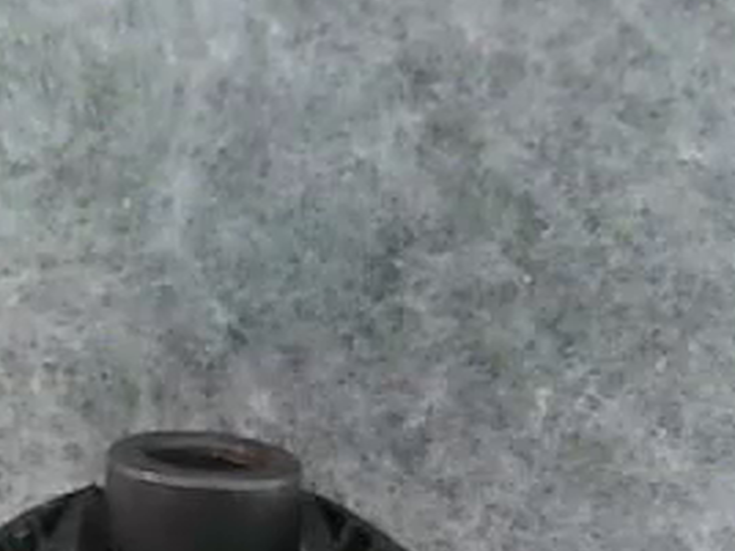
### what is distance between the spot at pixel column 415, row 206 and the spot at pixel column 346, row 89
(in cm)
about 1.6 cm

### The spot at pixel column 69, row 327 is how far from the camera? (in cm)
about 14.0 cm

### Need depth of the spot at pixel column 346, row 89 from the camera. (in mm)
about 147 mm

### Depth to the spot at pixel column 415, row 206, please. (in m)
about 0.149 m

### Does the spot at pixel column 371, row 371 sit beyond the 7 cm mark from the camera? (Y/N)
Y

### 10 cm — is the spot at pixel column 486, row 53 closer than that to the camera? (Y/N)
N

